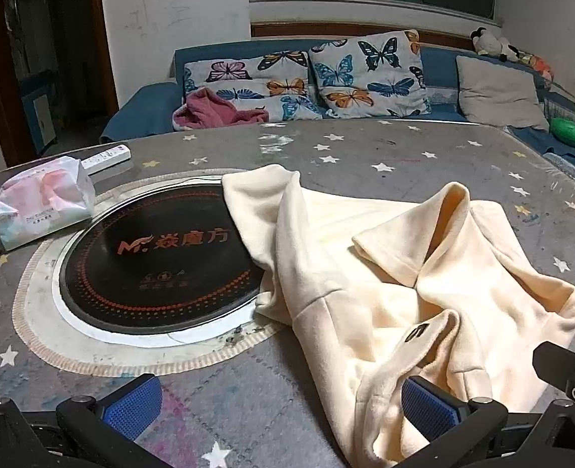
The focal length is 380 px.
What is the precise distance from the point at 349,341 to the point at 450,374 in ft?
0.20

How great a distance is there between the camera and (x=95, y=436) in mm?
68

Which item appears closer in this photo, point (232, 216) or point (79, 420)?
point (79, 420)

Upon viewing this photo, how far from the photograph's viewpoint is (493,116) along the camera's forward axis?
1.83 meters

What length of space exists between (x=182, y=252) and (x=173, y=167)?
0.20m

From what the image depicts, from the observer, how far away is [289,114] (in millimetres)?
1613

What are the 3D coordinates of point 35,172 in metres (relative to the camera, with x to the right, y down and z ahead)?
(-0.292, -0.083, 0.360)

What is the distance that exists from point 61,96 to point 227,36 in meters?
2.26

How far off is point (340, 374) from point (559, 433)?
130 mm

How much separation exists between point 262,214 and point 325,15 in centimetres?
230.6

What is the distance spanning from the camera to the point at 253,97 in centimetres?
168.2

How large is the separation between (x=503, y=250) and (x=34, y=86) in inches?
136.10

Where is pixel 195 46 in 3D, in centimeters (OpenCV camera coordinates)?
(-49.1, -104.5, 182.4)

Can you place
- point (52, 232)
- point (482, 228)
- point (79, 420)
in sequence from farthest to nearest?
point (52, 232) → point (482, 228) → point (79, 420)

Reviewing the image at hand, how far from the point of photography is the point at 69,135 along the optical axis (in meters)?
3.03

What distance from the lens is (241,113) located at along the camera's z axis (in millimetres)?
1469

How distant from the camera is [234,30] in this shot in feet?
5.98

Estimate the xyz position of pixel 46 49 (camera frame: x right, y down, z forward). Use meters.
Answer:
(-2.383, -1.975, 2.855)

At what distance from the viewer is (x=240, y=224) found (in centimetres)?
36.1

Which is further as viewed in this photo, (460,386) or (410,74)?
(410,74)

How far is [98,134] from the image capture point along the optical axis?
2.89 m

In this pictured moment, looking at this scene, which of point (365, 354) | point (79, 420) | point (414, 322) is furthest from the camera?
point (414, 322)

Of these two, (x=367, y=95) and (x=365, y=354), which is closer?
(x=365, y=354)
